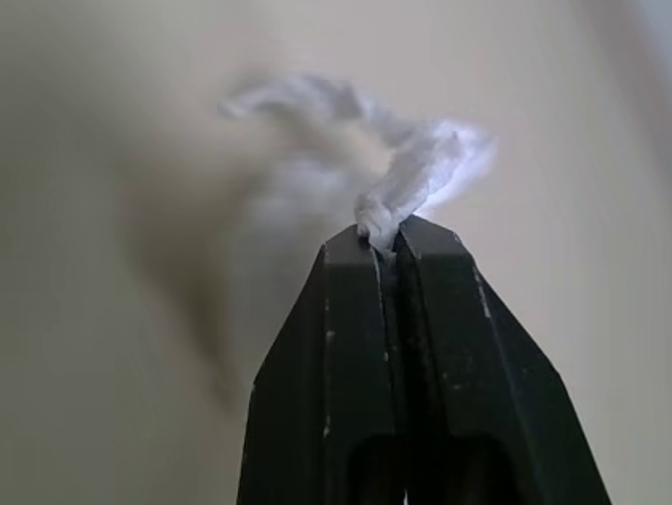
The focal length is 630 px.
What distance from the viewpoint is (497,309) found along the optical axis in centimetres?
7.2

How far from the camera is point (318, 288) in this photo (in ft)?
0.249

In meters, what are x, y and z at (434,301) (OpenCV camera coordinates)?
(0.011, 0.005, 0.070)

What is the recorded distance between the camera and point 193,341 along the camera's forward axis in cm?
12.0

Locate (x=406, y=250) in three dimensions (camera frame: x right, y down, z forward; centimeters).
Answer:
(0.9, 0.0, 8.1)

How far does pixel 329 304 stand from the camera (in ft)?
0.232

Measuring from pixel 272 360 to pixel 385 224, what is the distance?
29 millimetres

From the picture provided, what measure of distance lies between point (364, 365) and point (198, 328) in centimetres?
6.5

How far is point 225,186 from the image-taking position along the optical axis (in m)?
0.135

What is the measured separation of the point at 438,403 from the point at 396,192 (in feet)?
0.126

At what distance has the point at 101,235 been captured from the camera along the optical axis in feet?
0.366

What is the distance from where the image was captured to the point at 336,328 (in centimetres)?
6.8

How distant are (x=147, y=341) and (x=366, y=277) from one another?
5.4cm

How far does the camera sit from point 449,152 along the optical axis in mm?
99

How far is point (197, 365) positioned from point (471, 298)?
65 millimetres

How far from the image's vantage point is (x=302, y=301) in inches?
2.96

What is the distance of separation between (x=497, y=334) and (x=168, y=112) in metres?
0.090

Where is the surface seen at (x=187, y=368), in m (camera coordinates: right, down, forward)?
(-0.028, 0.021, 0.117)
